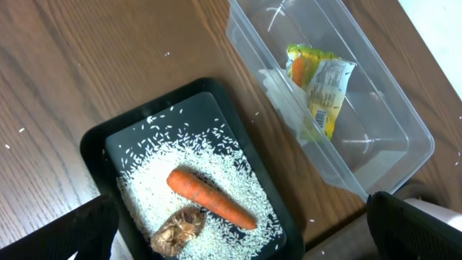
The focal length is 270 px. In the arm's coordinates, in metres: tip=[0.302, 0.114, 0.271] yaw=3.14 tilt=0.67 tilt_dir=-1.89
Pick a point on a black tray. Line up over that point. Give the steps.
Black tray: at (210, 100)
Where the gripper would land: (192, 171)
Offset right in the picture ≈ 0.021 m
Offset up in the picture ≈ 0.100 m
Picture right, in the arm's axes = (cos(yaw), sin(yaw)) = (cos(3.14), sin(3.14)) = (-1.000, 0.002)
Picture up, in the arm's axes = (-sin(yaw), cos(yaw)) = (-0.002, -1.000)
Move = offset right · picture right + offset up · picture up = 0.021 · (-1.000, 0.002) + 0.100 · (-0.002, -1.000) = (-0.021, -0.100) m
Goal = tip + move = (0.302, 0.114) + (-0.021, -0.100) = (0.281, 0.014) m
Length of the move = √((-0.021)² + (-0.100)²) = 0.102 m
Lined up to begin with (within 0.02 m)? 0.102 ≥ 0.02, so no
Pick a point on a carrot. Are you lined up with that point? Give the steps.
Carrot: at (185, 182)
Where the gripper would land: (192, 171)
Offset right in the picture ≈ -0.010 m
Offset up in the picture ≈ -0.013 m
Picture right, in the arm's axes = (cos(yaw), sin(yaw)) = (cos(3.14), sin(3.14)) = (-1.000, 0.002)
Picture up, in the arm's axes = (-sin(yaw), cos(yaw)) = (-0.002, -1.000)
Move = offset right · picture right + offset up · picture up = -0.010 · (-1.000, 0.002) + (-0.013) · (-0.002, -1.000) = (0.010, 0.013) m
Goal = tip + move = (0.302, 0.114) + (0.010, 0.013) = (0.312, 0.127) m
Length of the move = √(0.010² + 0.013²) = 0.016 m
Lined up (within 0.02 m)? 0.016 < 0.02, so yes
